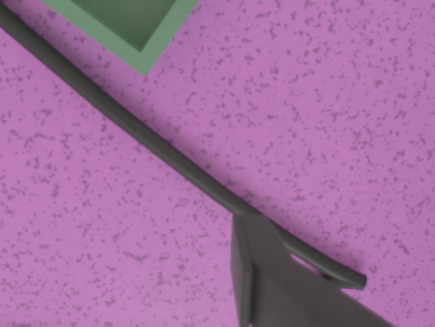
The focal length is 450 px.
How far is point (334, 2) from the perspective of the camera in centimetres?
16.0

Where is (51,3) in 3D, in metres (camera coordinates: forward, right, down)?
(0.139, -0.051, -0.049)

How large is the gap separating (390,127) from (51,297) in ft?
0.501

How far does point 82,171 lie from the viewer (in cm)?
17.2

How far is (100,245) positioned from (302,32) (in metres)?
0.113

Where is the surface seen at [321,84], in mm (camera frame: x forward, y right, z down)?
(168, 39, -29)

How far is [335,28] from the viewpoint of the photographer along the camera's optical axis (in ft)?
0.535

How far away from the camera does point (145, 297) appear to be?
7.46 inches

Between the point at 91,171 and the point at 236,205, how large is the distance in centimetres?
5.7

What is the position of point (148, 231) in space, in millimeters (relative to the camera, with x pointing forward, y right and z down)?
(181, -27, 27)

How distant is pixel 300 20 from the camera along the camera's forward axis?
161mm

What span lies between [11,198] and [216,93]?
3.48 inches

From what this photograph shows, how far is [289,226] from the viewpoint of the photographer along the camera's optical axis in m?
0.184

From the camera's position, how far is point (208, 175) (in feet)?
0.560

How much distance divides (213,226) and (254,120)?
0.151ft

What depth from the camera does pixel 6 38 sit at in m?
0.157

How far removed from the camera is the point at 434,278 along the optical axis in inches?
7.70

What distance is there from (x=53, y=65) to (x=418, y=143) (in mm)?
139
